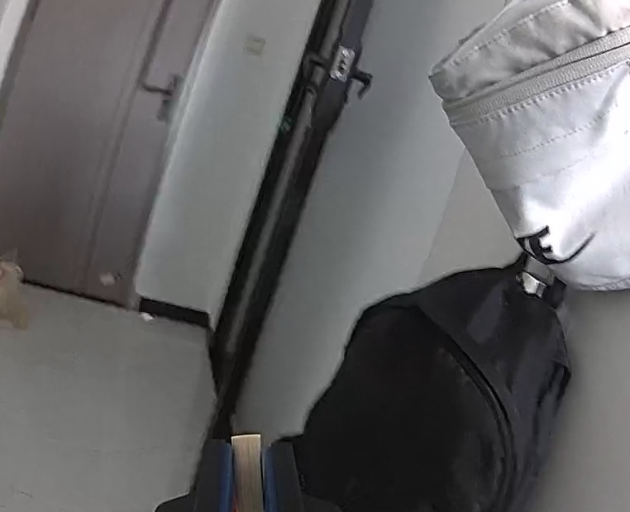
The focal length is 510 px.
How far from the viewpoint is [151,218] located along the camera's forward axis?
2237 mm

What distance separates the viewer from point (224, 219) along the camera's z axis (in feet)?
7.558

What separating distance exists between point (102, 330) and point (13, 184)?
33.32 inches

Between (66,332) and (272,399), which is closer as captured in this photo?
(272,399)

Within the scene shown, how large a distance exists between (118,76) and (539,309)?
214.2cm

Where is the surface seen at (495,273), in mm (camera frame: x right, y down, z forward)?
(169, 12, 455)

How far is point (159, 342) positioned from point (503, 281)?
5.898 ft

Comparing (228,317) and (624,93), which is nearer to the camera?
(624,93)

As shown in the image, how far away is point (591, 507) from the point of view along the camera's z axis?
32.4 centimetres

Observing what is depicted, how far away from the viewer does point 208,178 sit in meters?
2.252

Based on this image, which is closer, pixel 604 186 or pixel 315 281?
pixel 604 186

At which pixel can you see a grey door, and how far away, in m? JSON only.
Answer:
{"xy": [112, 101], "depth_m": 2.082}

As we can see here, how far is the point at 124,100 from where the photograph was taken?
209.6cm

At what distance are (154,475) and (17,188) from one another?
5.218 ft

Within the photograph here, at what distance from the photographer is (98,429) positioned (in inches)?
48.53

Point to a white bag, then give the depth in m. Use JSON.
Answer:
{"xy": [608, 134], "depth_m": 0.266}

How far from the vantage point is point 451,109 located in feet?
1.056

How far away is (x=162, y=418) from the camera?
1.421 meters

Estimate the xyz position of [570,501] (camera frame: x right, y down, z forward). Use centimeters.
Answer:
(21.8, 18.9, 34.6)
